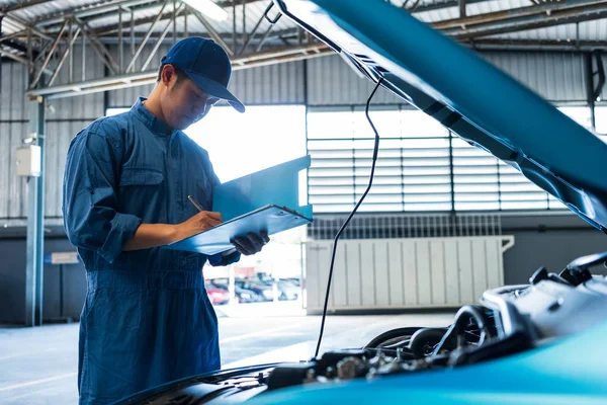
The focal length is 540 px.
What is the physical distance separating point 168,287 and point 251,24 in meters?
9.51

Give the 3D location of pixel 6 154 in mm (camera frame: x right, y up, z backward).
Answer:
(-6049, 979, -11078)

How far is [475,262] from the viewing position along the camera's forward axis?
416 inches

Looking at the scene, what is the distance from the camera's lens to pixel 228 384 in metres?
1.40

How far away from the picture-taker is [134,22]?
989 centimetres

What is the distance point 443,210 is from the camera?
36.2 feet

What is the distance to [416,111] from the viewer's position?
11.0m

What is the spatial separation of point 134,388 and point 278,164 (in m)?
0.76

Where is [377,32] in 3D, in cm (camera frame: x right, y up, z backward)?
(13, 30, -96)

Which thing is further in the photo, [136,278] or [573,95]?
[573,95]

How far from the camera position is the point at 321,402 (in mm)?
725

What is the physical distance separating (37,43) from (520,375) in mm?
11900

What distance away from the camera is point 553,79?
36.8 ft

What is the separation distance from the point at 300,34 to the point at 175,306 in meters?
7.72

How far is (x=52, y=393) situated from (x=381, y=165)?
7.72 metres

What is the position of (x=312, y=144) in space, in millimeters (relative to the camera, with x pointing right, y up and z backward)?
(173, 1171, -10945)

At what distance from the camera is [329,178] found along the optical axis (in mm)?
10906

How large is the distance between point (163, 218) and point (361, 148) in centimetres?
944

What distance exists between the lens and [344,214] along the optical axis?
1094 centimetres

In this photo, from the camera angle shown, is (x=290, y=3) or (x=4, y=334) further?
(x=4, y=334)

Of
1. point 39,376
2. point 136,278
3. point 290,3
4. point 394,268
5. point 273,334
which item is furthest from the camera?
point 394,268

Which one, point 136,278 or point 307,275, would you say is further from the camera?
point 307,275

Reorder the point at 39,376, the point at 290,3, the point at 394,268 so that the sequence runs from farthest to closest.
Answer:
the point at 394,268 > the point at 39,376 > the point at 290,3
